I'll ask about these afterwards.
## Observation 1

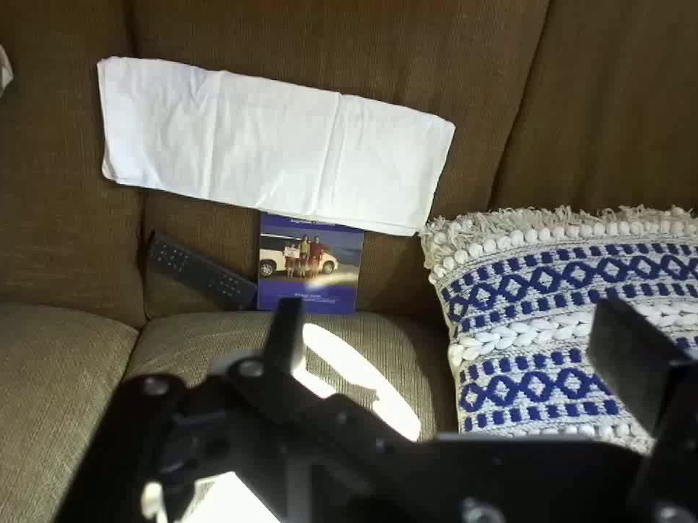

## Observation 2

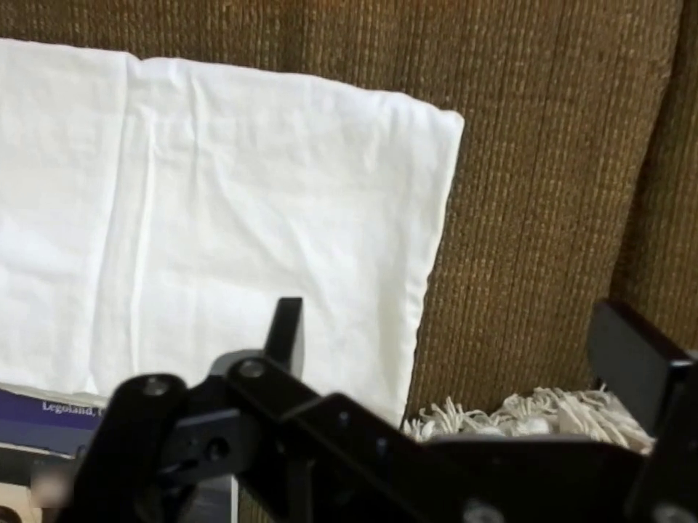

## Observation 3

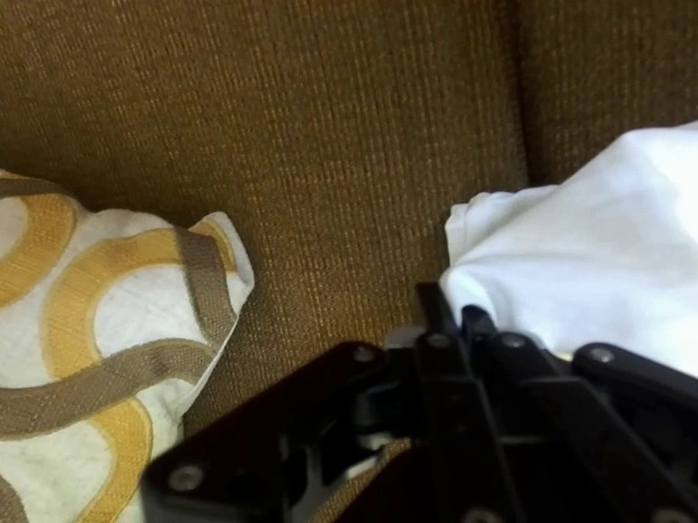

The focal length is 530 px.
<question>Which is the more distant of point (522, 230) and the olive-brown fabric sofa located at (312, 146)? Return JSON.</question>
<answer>{"answer": "olive-brown fabric sofa located at (312, 146)"}</answer>
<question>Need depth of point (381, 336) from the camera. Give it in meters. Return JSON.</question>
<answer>{"answer_m": 0.283}</answer>
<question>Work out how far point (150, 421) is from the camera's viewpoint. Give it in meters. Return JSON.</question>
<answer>{"answer_m": 0.258}</answer>
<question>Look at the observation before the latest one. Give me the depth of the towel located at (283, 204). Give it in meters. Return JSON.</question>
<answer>{"answer_m": 0.254}</answer>
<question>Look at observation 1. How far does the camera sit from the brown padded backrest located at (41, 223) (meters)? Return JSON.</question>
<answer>{"answer_m": 0.783}</answer>
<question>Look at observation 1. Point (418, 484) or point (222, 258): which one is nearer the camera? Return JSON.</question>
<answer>{"answer": "point (418, 484)"}</answer>
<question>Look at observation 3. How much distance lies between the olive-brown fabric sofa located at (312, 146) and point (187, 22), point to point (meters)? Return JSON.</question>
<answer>{"answer_m": 0.084}</answer>
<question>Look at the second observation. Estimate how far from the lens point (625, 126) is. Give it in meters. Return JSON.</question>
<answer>{"answer_m": 0.243}</answer>
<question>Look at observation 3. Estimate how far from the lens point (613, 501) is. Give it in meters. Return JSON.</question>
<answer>{"answer_m": 0.074}</answer>
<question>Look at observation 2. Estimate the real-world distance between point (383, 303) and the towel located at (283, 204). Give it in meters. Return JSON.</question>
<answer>{"answer_m": 0.067}</answer>
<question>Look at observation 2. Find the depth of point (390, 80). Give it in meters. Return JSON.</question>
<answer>{"answer_m": 0.249}</answer>
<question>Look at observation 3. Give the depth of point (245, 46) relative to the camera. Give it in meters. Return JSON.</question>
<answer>{"answer_m": 0.248}</answer>
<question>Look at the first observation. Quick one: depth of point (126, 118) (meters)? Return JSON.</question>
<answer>{"answer_m": 0.727}</answer>
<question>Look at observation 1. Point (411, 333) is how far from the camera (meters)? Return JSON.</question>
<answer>{"answer_m": 0.819}</answer>
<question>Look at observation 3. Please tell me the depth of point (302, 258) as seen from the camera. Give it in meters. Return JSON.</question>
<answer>{"answer_m": 0.282}</answer>
